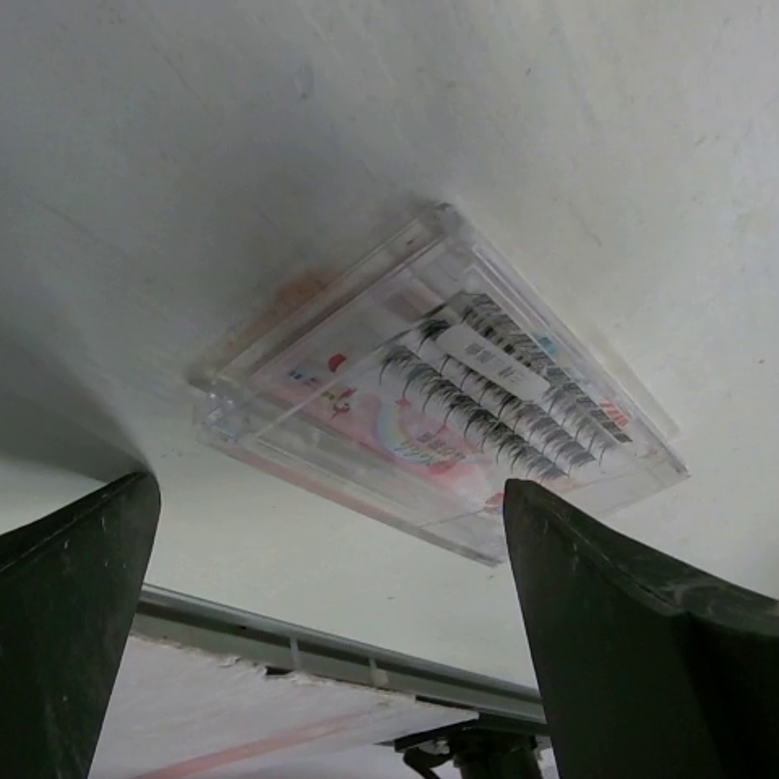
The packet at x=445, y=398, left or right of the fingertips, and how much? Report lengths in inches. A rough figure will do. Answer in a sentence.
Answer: Centering the tool tip on the packet at x=445, y=398 calls for a sideways translation of 1 in right.
